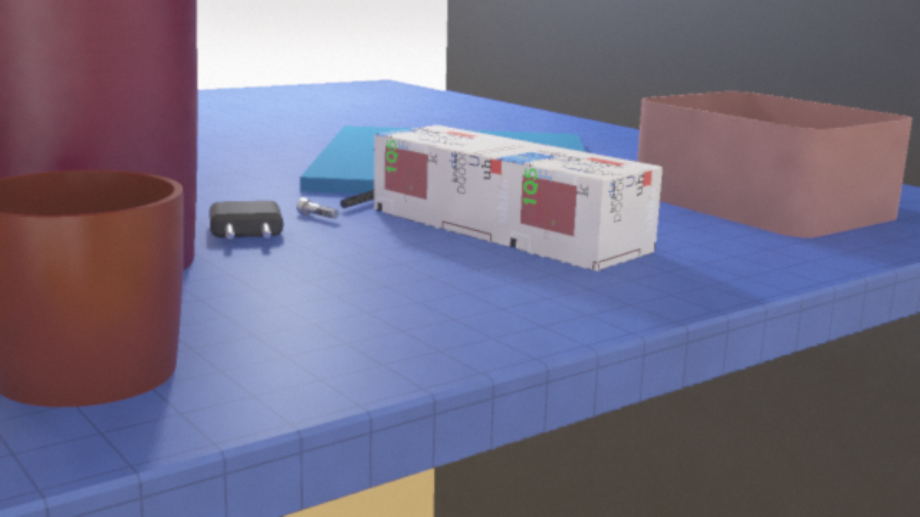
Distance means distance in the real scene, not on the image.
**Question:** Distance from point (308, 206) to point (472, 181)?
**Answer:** Roughly 104 millimeters.

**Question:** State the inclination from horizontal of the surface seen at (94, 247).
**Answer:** Roughly 88 deg.

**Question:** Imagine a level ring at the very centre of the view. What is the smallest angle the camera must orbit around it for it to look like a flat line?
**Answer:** Roughly 16 deg.

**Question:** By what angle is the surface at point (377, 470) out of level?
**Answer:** Roughly 90 deg.

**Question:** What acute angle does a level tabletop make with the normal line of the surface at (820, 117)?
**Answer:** Roughly 0 deg.

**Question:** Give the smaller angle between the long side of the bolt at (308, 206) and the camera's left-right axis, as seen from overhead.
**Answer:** Roughly 39 deg.

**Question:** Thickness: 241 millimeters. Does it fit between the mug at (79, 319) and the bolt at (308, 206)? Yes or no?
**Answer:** No.

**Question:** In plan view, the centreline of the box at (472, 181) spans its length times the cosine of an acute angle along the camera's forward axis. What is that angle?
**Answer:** Roughly 47 deg.

